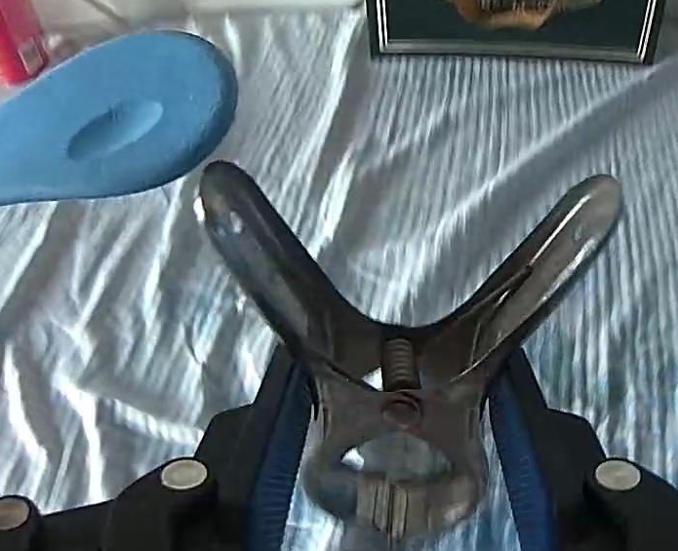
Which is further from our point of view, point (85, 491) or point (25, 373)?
point (25, 373)

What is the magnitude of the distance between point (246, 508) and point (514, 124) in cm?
44.6

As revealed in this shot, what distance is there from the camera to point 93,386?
36.1 centimetres

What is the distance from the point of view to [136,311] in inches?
15.56

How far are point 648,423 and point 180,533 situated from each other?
30.6 cm

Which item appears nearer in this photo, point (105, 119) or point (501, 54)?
point (105, 119)

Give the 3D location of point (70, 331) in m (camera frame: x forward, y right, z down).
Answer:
(0.390, -0.188, 0.042)

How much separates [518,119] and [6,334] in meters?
0.437

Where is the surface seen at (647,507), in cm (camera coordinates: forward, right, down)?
(6.5, 3.8, 3.1)

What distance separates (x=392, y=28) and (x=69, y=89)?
430 millimetres

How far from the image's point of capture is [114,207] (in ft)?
1.508

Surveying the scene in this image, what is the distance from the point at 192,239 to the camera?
1.406ft

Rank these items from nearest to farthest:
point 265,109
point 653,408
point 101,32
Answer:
1. point 653,408
2. point 265,109
3. point 101,32

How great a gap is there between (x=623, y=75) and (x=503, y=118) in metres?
0.141

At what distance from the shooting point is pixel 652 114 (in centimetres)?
45.5

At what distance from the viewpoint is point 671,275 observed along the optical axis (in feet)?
1.175

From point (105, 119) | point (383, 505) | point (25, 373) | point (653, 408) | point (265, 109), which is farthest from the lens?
point (265, 109)

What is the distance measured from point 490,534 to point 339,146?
1.026ft

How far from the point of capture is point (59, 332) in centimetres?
39.1

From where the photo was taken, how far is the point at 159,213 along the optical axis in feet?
1.476

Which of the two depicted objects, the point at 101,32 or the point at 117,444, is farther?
the point at 101,32

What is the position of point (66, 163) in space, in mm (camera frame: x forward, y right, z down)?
(141, -71, -27)

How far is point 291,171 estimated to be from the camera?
46.0 cm
